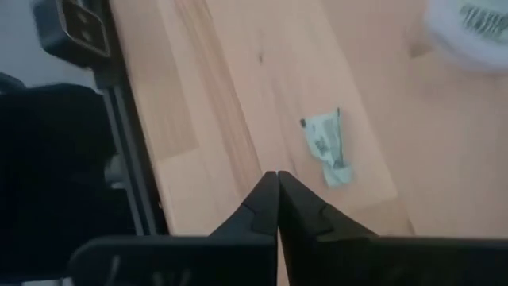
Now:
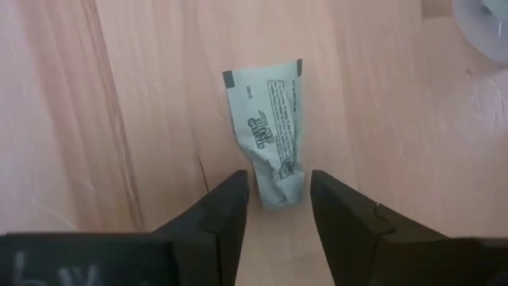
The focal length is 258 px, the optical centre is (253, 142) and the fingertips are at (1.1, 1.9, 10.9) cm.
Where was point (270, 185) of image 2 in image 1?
[330, 175]
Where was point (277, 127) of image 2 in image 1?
[330, 143]
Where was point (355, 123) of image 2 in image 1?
[378, 133]
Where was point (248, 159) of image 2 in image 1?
[318, 162]
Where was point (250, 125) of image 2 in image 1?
[316, 144]
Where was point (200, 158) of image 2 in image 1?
[295, 169]
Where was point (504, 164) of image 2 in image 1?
out of view
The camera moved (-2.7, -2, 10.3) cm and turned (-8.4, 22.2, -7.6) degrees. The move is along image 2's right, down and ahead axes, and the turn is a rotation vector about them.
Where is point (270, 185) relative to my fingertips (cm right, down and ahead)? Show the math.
In image 1: (330, 175)
Lens distortion: small
With the camera's turn undone = (330, 175) rotated by (8.4, -22.2, 7.6) degrees = (225, 139)
Disparity in y = 139 - 185 = -46 px
Pixels from centre = 139 - 142 = -3 px
Depth = (focal length * move down - pixels from centre * move ahead) / disparity = (258 * (-2) - (-3) * 10.3) / (-46) = (-516 - (-30.9)) / (-46) = -485.1 / (-46) = 10.5 cm
Right of the camera = (x - centre x) * depth / focal length = (270 - 253) * 10.5 / 258 = 0.7 cm
Down from the camera = (y - centre y) * depth / focal length = (185 - 142) * 10.5 / 258 = 1.8 cm
Offset = (right, down, depth) - fingertips = (0.7, 1.8, 10.5) - (1.1, 1.9, 10.9) = (-0.4, -0.1, -0.4) cm
Between the fingers? yes
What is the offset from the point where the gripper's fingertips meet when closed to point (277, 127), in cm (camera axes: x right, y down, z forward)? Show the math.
In image 1: (330, 143)
Lens distortion: small
With the camera's turn undone = (330, 143) rotated by (8.4, -22.2, 7.6) degrees = (230, 109)
Disparity in x = 230 - 277 = -47 px
Pixels from centre = 230 - 253 = -23 px
Depth = (focal length * move right - pixels from centre * move ahead) / disparity = (258 * (-2.7) - (-23) * 10.3) / (-47) = (-696.6 - (-236.9)) / (-47) = -459.7 / (-47) = 9.8 cm
Right of the camera = (x - centre x) * depth / focal length = (277 - 253) * 9.8 / 258 = 0.9 cm
Down from the camera = (y - centre y) * depth / focal length = (127 - 142) * 9.8 / 258 = -0.6 cm
Offset = (right, down, depth) - fingertips = (0.9, -0.6, 9.8) - (1.1, 1.9, 10.9) = (-0.2, -2.5, -1.1) cm
Between the fingers? no
